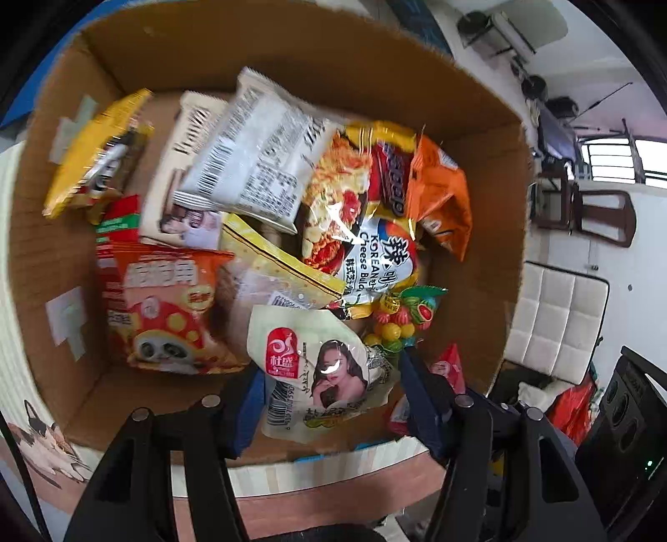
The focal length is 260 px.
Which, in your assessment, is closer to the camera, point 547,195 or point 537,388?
point 537,388

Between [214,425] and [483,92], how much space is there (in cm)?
23.2

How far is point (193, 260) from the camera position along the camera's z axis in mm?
124

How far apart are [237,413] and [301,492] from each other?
325 millimetres

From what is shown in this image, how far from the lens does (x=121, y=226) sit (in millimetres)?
125

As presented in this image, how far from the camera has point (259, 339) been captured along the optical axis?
95 millimetres

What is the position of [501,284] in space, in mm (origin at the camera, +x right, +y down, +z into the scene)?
(134, 3, 176)

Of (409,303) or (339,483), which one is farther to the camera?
(339,483)

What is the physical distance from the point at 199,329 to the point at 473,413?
0.133 meters

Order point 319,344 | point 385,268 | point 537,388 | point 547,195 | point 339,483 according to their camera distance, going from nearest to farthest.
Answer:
point 319,344 < point 385,268 < point 339,483 < point 537,388 < point 547,195

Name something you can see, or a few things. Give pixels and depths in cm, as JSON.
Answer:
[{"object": "open cardboard box", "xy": [496, 209], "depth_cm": 17.5}, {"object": "white packet", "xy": [259, 154], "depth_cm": 13.1}, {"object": "panda chip bag", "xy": [167, 309], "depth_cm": 11.6}]

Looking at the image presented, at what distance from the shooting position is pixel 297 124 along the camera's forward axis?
134 millimetres

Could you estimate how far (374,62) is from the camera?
0.117 m

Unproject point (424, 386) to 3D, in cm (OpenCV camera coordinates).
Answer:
(3.2, 3.8, 8.3)

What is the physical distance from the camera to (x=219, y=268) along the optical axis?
0.136 m

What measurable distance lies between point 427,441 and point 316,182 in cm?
15.6

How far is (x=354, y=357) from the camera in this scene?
98mm

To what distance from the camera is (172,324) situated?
118 millimetres
